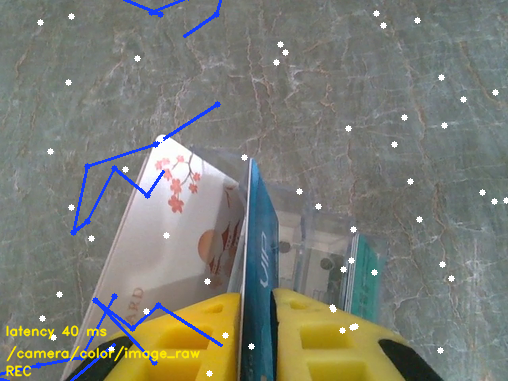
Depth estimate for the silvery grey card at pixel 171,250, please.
10.3 cm
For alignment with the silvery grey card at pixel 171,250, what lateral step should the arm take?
Left by 2.7 cm
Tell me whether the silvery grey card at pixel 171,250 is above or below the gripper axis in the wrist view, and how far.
Up by 1.0 cm
